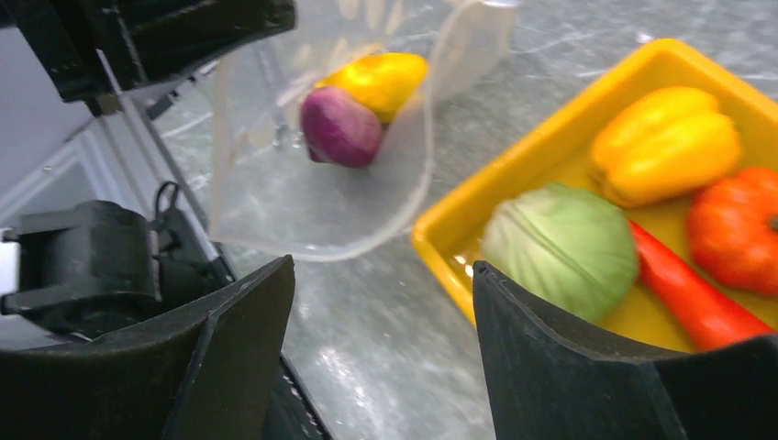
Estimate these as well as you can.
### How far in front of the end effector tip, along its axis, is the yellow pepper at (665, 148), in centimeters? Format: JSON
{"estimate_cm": 12.3}

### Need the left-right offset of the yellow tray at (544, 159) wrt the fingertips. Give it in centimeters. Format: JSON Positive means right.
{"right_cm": 12.3}

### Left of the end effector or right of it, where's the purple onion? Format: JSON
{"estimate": "left"}

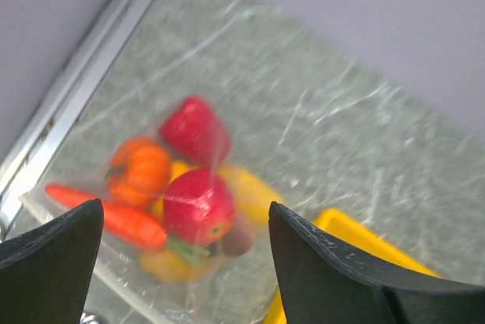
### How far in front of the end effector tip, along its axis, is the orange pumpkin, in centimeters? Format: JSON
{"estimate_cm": 15.6}

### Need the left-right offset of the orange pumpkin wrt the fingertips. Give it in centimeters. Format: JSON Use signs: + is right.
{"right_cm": -6.2}

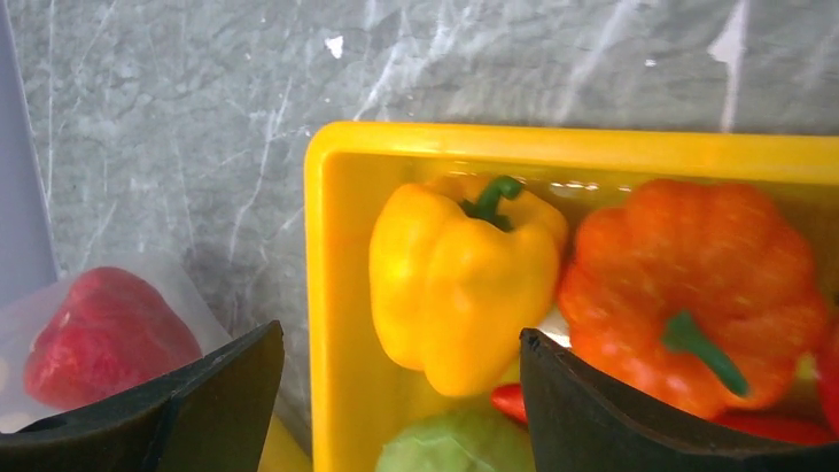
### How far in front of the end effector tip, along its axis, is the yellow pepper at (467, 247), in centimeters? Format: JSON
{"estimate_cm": 3.4}

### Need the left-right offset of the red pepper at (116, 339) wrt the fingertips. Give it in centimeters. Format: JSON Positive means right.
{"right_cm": -15.1}

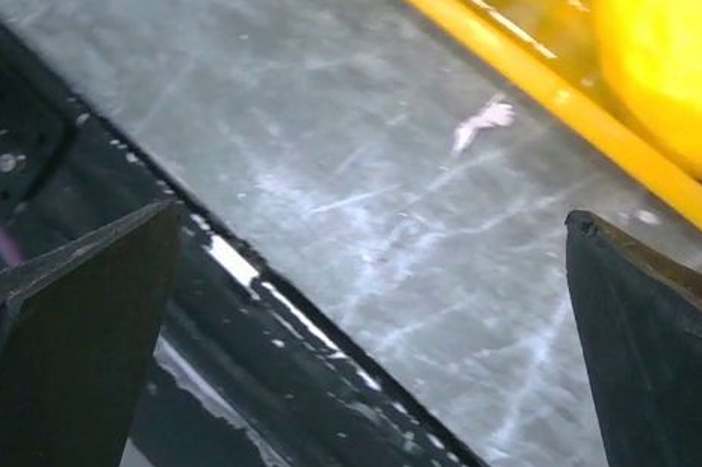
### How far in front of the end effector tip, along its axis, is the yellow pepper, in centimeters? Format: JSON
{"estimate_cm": 8.5}

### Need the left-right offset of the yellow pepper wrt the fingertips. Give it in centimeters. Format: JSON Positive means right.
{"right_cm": 11.0}

